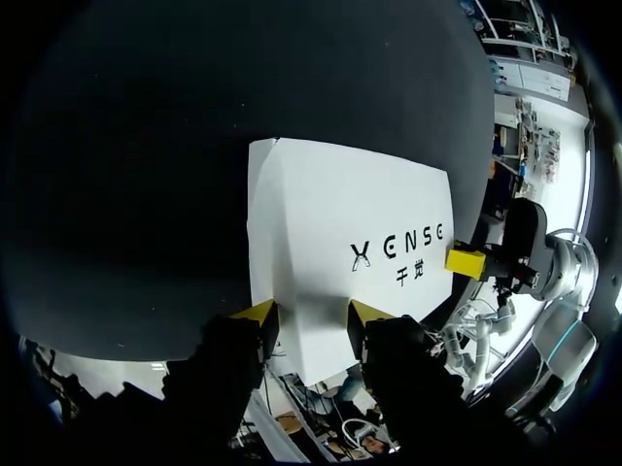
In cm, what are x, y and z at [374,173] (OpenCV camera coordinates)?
(3.8, -3.4, 12.0)

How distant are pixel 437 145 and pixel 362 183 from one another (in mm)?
200

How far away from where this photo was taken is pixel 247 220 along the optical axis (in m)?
0.13

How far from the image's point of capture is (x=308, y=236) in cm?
9.6

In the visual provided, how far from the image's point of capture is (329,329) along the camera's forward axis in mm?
105

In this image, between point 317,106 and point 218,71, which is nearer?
point 218,71

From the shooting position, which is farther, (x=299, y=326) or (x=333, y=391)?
(x=333, y=391)

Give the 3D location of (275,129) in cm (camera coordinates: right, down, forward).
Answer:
(-2.5, -6.5, 12.3)

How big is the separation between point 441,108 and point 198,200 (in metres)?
0.31

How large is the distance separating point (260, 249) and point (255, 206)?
2.5 cm

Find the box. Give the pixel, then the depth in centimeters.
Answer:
(340,243), 10.6 centimeters

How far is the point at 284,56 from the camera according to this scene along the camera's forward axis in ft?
0.34

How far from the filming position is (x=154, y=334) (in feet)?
0.40

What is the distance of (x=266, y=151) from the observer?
9.6 cm

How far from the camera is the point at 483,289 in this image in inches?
108.97

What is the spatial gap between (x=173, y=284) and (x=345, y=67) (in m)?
0.21

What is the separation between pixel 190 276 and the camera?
0.13m

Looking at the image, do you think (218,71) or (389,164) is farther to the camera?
(389,164)
